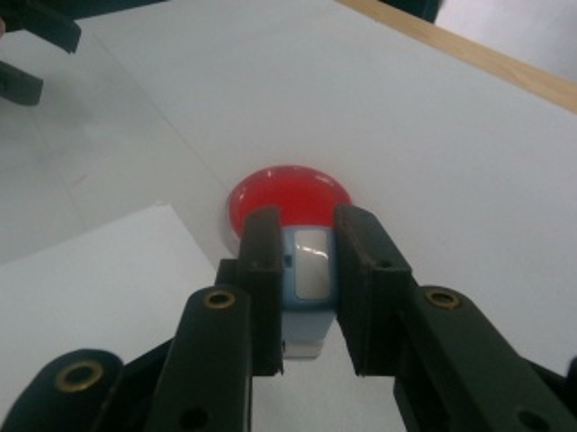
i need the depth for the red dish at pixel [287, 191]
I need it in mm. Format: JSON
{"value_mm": 252}
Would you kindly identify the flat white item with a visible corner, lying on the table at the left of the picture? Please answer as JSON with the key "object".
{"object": "sheet of paper"}
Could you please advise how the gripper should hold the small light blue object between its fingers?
Gently but firmly, by its sides
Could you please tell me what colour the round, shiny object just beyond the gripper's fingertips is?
Red
